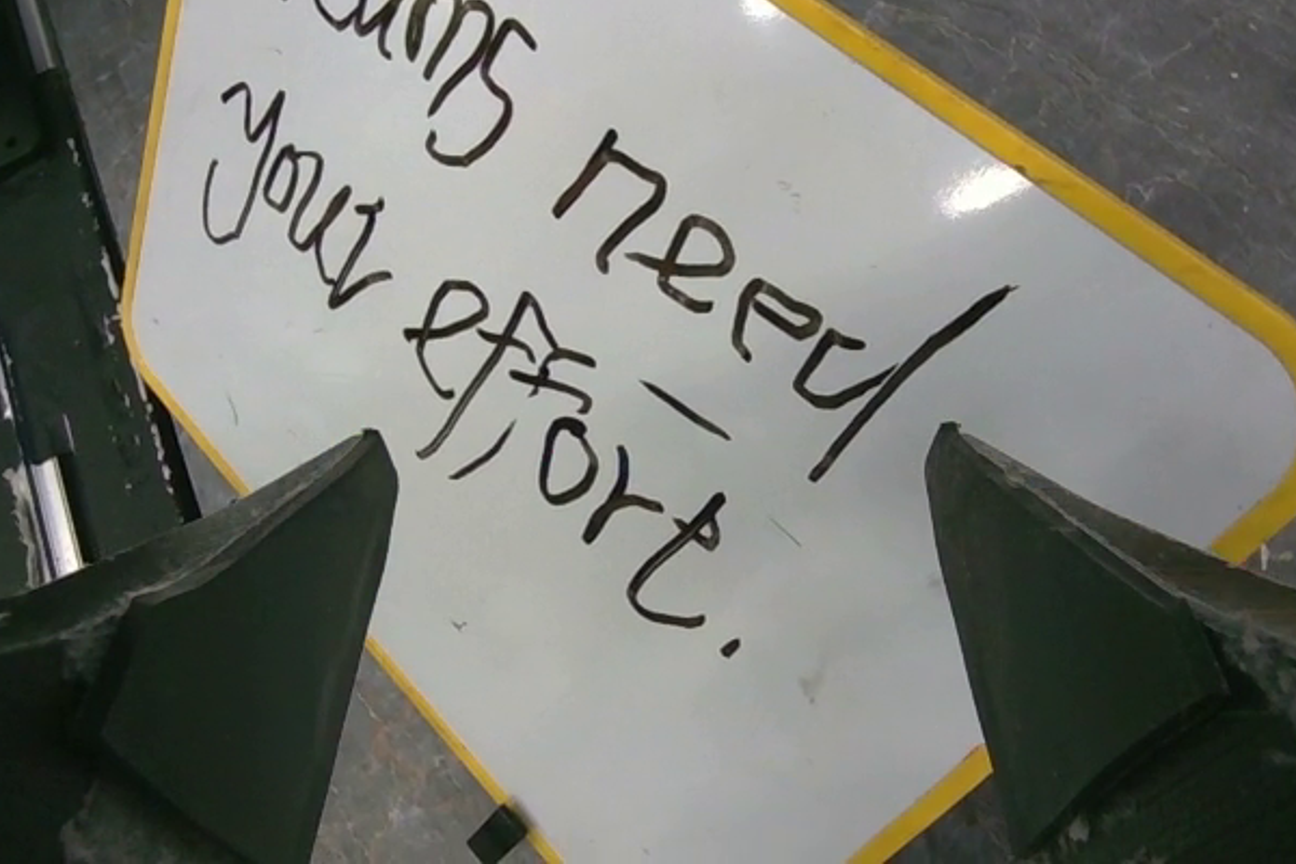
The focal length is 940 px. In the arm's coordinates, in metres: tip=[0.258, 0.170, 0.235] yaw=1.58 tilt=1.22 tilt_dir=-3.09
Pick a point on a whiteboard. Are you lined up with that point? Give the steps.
Whiteboard: pixel (577, 225)
Spot straight below the gripper: (711, 539)
Gap right in the picture: about -0.031 m
Gap up in the picture: about 0.078 m
Picture right, in the arm's axes = (cos(yaw), sin(yaw)) = (cos(1.58), sin(1.58)) = (-0.009, 1.000)
Picture up, in the arm's axes = (-sin(yaw), cos(yaw)) = (-1.000, -0.009)
Move = gap right * picture right + gap up * picture up = -0.031 * (-0.009, 1.000) + 0.078 * (-1.000, -0.009) = (-0.078, -0.032) m
New position = tip + move = (0.258, 0.170) + (-0.078, -0.032) = (0.180, 0.138) m
Distance to move = sqrt((-0.078)^2 + (-0.032)^2) = 0.084 m
Lined up (within 0.02 m)? 0.084 >= 0.02, so no
